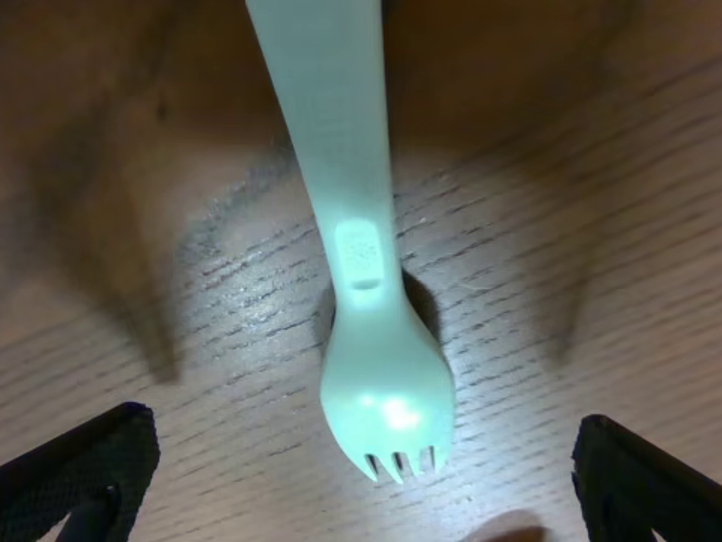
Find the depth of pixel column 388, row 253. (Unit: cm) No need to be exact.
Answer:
Roughly 8 centimetres.
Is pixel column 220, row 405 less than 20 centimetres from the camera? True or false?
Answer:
true
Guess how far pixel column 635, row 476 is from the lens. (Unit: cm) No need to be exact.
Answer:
Somewhere near 7 centimetres.
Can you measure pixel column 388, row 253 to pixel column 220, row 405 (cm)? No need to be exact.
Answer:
5 centimetres
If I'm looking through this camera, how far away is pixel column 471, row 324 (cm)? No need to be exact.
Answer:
Its depth is about 10 centimetres.
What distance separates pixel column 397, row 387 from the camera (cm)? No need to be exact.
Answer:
That's 9 centimetres.
